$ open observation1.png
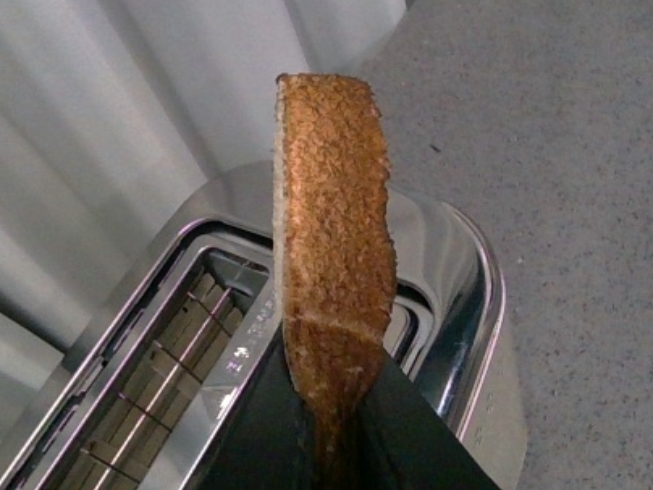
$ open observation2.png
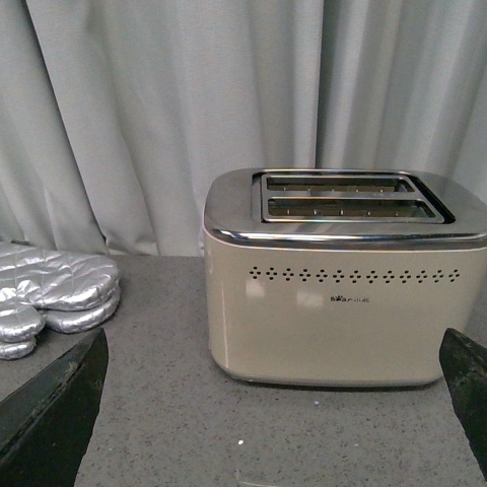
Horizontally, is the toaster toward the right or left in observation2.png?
Right
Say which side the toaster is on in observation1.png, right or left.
Left
